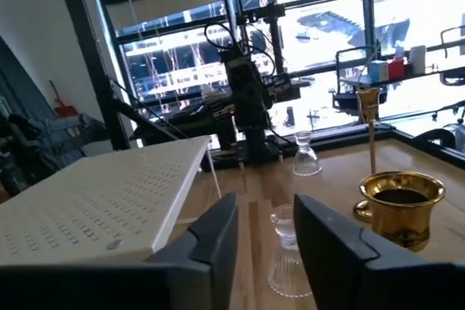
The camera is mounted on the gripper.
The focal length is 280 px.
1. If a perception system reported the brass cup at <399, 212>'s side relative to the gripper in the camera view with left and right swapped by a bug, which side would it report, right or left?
left
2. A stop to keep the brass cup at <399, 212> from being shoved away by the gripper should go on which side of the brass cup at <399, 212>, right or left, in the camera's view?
right
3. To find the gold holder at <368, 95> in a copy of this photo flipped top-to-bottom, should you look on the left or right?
right
